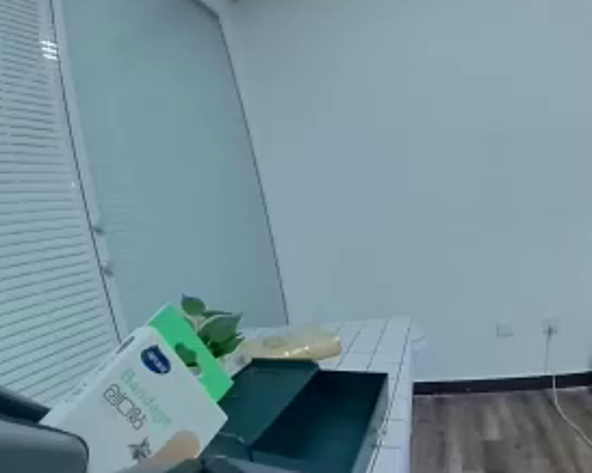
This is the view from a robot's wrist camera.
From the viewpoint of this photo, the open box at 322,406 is 553 millimetres away.
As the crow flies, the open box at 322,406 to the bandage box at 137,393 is 501 millimetres.
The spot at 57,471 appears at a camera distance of 76 millimetres.
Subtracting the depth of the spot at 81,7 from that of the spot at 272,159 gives 1004 millimetres.
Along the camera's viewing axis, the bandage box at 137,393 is 127 millimetres out.
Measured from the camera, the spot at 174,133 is 1171 millimetres away.
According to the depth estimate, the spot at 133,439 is 115 millimetres from the camera.
